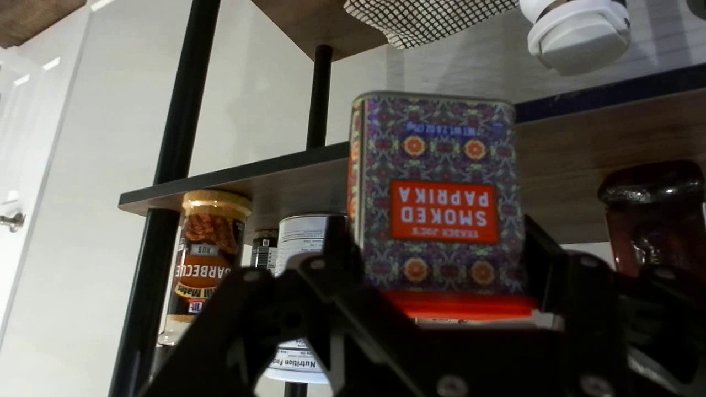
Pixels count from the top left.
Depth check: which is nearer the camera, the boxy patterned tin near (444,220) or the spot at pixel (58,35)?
boxy patterned tin near (444,220)

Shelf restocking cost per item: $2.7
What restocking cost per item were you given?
$2.7 per item

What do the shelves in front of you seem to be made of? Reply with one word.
Wood

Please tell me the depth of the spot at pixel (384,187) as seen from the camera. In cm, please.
13.1

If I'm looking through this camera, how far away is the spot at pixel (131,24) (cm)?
137.7

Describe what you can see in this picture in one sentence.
A black gripper holds a patterned tin of Trader Joe's smoked paprika that appears upside down, in front of dark shelves with jars and other containers, with a white door off to the left.

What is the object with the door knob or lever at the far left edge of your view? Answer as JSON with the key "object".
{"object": "white door"}

